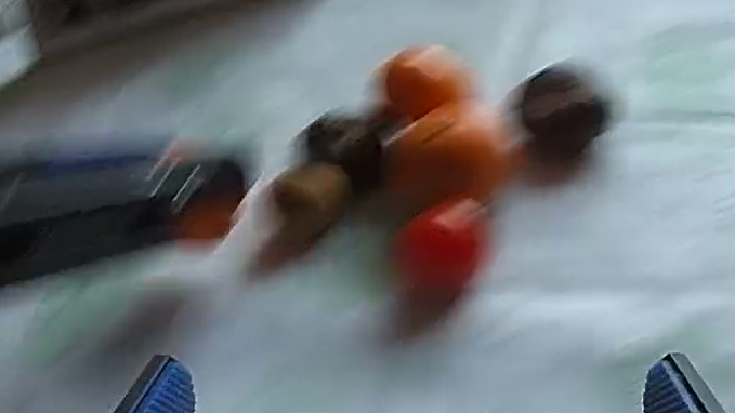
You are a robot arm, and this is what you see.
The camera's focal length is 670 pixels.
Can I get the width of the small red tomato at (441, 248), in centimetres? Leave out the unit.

3.0

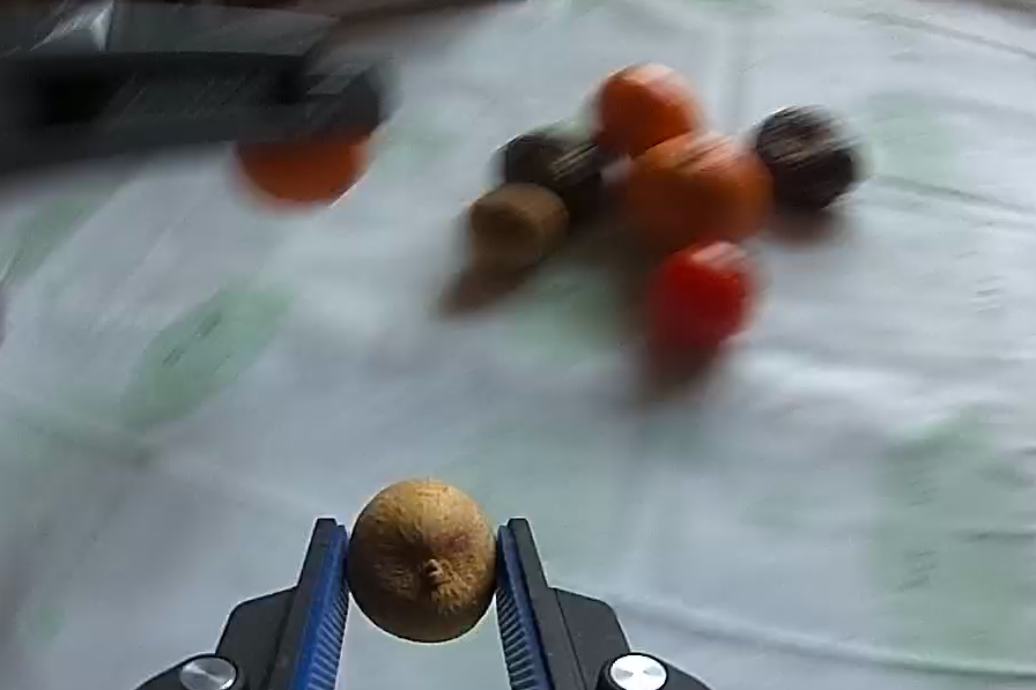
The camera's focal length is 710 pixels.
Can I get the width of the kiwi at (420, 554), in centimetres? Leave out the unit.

2.3

